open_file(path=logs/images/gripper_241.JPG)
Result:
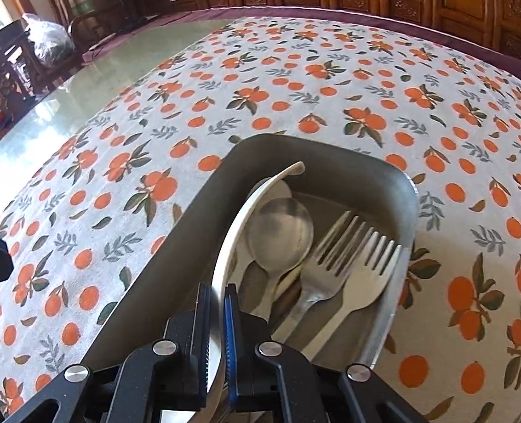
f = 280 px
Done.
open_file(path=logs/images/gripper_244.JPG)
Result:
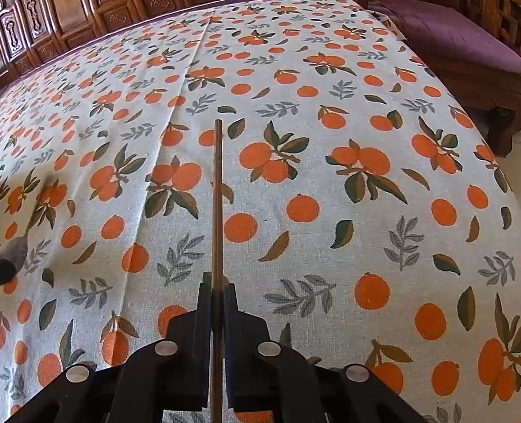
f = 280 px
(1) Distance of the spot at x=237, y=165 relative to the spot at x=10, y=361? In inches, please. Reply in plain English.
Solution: As the crow flies, the spot at x=10, y=361 to the spot at x=237, y=165 is 9.5 in.
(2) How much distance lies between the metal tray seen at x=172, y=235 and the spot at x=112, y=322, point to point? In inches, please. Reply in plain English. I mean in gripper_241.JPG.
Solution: The straight-line distance between the metal tray seen at x=172, y=235 and the spot at x=112, y=322 is 2.3 in.
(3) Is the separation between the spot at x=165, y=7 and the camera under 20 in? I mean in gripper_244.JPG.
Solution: No.
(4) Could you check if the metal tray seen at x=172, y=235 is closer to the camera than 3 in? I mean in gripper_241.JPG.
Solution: No.
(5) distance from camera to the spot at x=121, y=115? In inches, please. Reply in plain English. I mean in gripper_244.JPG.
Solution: From the lens, the spot at x=121, y=115 is about 11.0 in away.
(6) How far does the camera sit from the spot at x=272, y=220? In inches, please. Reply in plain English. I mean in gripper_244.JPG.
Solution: The distance from the camera to the spot at x=272, y=220 is 7.0 in.
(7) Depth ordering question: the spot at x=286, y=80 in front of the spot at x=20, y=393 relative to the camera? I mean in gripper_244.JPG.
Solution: No.
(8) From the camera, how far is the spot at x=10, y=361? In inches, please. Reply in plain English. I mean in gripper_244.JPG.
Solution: The spot at x=10, y=361 has a depth from the camera of 5.1 in.
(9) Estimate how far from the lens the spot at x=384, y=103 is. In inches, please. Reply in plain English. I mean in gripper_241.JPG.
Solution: The range from the camera to the spot at x=384, y=103 is 11.4 in.
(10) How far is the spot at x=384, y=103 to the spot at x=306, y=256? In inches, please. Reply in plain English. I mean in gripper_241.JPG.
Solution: Going straight from the spot at x=384, y=103 to the spot at x=306, y=256 covers 8.7 in.
